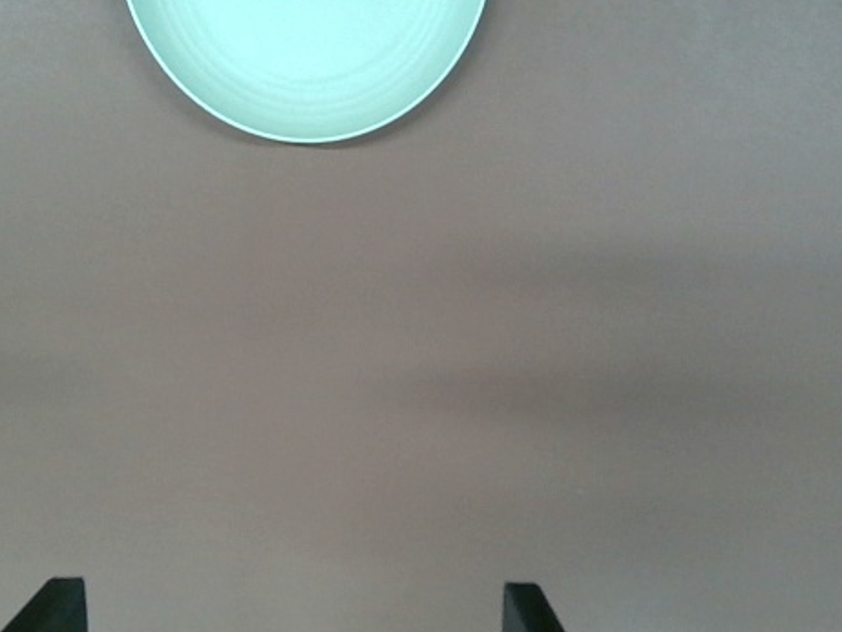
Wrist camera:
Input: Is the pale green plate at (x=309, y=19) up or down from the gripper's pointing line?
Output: Shift up.
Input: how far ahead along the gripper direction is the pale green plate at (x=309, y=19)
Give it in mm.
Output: I'd say 313 mm.
